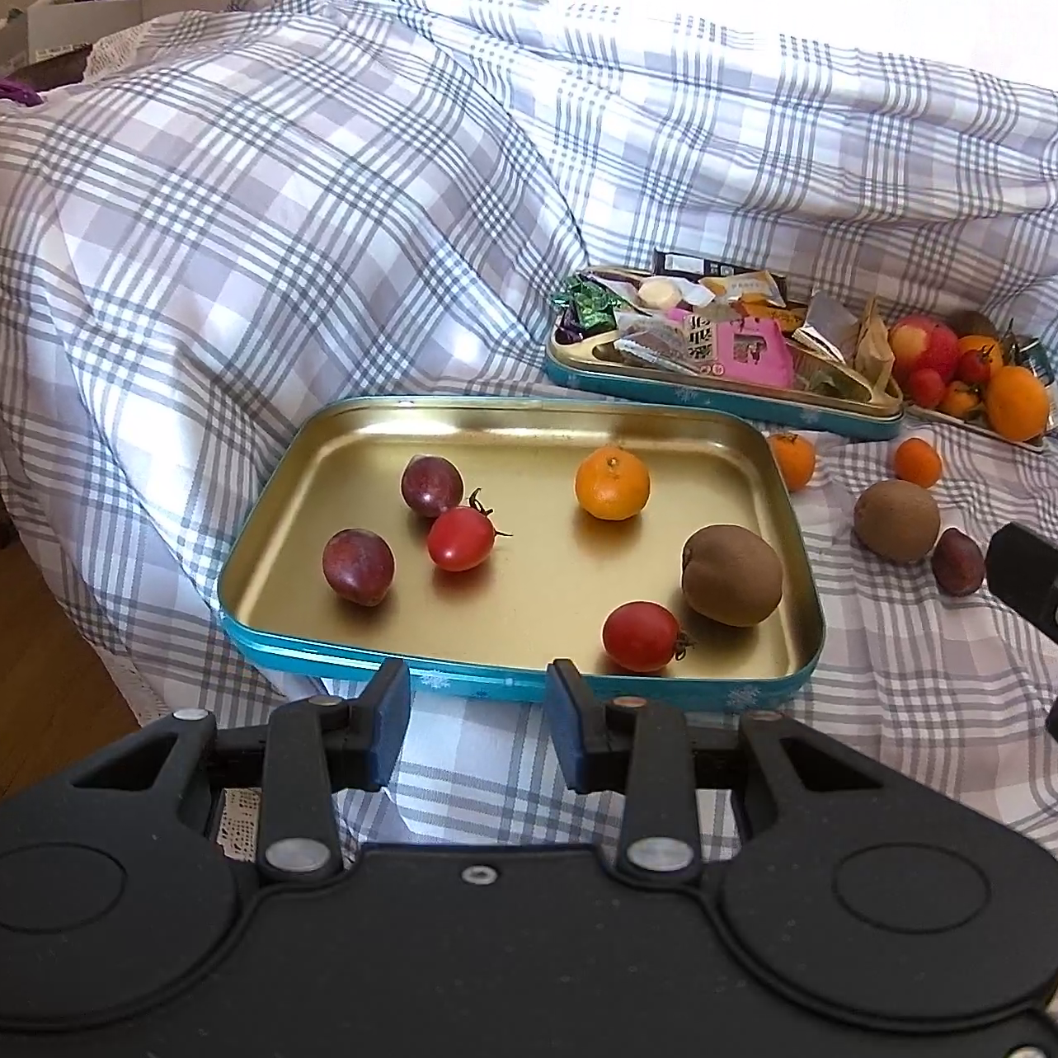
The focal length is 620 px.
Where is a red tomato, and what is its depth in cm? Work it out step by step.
Position in the image: (642, 634)
Edges: (613, 661), (669, 611)
Apparent size = √((669 - 613)² + (661 - 611)²) = 75 px
Physical size ≈ 3.5 cm
Distance from the camera = focal length · physical size / apparent size = 620 · 3.5 / 75 = 28.9 cm
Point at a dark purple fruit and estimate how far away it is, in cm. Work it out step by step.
Position in the image: (359, 560)
Edges: (322, 552), (393, 578)
Apparent size = √((393 - 322)² + (578 - 552)²) = 76 px
Physical size ≈ 4.0 cm
Distance from the camera = focal length · physical size / apparent size = 620 · 4.0 / 76 = 32.6 cm
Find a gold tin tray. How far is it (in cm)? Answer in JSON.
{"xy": [486, 631], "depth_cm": 31.4}
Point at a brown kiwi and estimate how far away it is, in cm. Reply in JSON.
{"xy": [730, 567], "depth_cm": 28.2}
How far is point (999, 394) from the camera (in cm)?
38.2
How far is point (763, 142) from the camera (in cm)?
45.3
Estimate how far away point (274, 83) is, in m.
0.35
